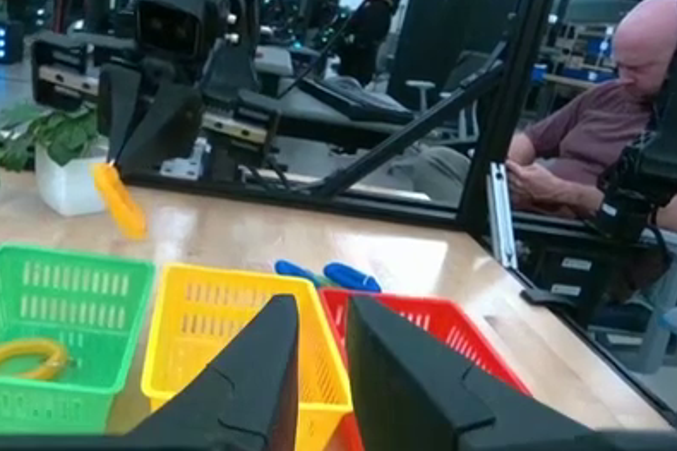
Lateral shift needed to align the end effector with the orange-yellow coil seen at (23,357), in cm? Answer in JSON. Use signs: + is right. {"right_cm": -16.9}
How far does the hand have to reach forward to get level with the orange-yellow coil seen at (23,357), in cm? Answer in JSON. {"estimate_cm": 21.2}
